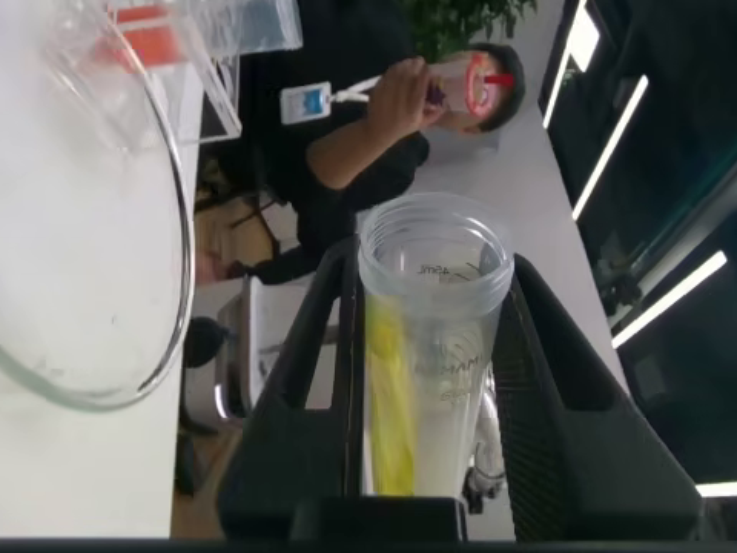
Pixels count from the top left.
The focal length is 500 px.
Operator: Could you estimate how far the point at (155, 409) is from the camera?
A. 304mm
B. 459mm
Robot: A. 304mm
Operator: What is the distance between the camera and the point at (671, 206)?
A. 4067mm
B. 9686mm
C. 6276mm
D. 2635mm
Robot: A. 4067mm
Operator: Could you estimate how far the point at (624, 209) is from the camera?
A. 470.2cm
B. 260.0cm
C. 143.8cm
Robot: A. 470.2cm
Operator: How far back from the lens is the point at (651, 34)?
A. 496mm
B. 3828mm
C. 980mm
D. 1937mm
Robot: B. 3828mm
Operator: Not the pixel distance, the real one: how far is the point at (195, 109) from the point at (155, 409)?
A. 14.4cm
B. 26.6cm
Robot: B. 26.6cm
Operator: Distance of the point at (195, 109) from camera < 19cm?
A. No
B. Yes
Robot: A. No
